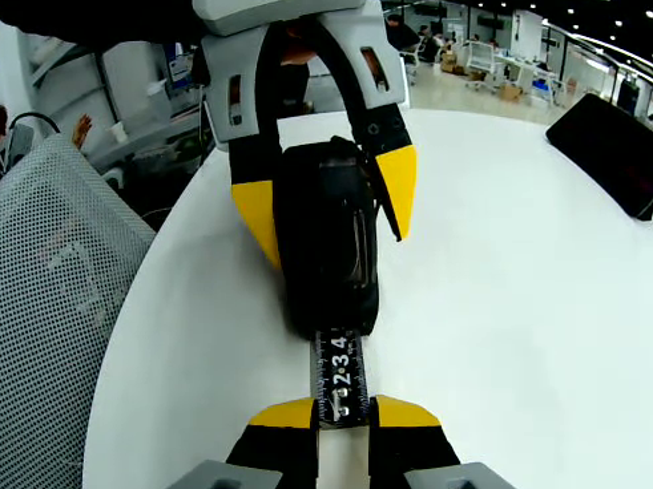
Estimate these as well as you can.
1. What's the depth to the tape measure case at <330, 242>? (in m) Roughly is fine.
0.12 meters
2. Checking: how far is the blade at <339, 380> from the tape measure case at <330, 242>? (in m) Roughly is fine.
0.06 meters
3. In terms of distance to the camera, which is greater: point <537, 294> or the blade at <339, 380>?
Point <537, 294>
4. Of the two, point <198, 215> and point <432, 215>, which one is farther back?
Point <198, 215>
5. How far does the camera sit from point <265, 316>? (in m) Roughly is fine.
0.17 meters
